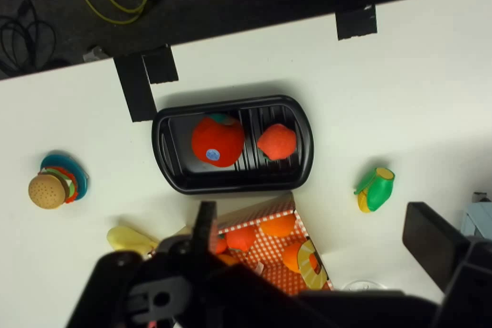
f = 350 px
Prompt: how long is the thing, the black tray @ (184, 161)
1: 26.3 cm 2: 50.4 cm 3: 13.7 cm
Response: 1

